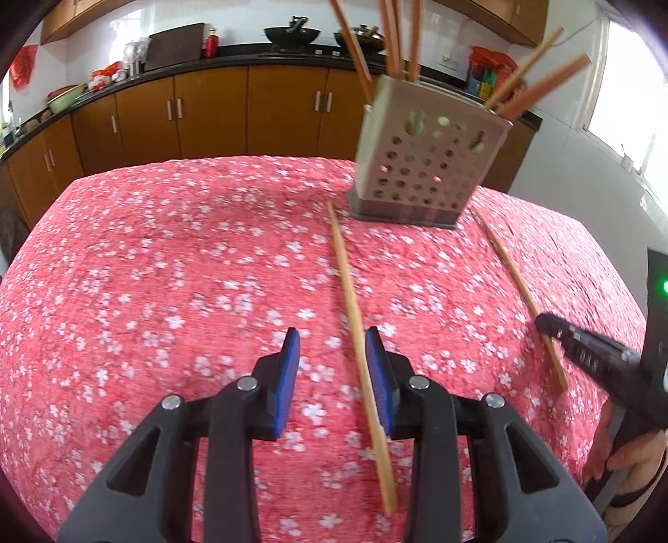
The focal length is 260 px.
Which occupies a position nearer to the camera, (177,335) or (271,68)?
(177,335)

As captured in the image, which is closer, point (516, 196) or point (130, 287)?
point (130, 287)

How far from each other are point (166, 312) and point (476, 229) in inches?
13.18

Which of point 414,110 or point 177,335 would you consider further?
point 414,110

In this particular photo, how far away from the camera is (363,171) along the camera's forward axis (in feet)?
0.739

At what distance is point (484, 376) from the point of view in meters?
0.153

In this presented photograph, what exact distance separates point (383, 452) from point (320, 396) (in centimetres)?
5.0

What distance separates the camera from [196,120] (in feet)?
3.234

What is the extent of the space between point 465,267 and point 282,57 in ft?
4.134

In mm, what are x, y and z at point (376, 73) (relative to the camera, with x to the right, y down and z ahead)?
(215, -980, 973)

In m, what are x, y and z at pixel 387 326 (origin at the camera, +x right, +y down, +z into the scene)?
(0.037, 0.038, 0.173)

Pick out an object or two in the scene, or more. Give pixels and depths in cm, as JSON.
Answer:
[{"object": "red flowered tablecloth", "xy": [166, 272], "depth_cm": 17.3}, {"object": "chopstick", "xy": [501, 255], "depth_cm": 25.9}, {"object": "perforated metal utensil holder", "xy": [430, 158], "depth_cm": 20.3}]

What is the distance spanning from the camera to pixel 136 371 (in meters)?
0.118

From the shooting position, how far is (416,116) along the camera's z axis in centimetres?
17.0

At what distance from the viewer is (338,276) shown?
19.8 centimetres

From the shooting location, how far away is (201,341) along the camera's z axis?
0.472ft

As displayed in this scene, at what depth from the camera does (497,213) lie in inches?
13.02

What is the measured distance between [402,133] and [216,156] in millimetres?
1300
